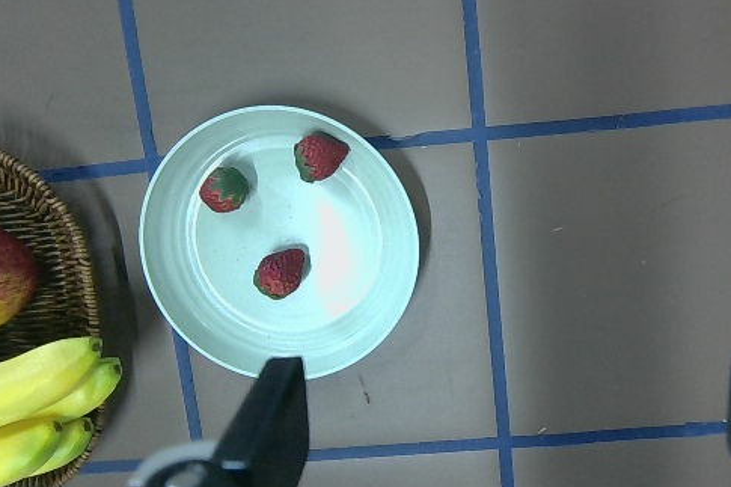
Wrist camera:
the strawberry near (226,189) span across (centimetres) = 3.1
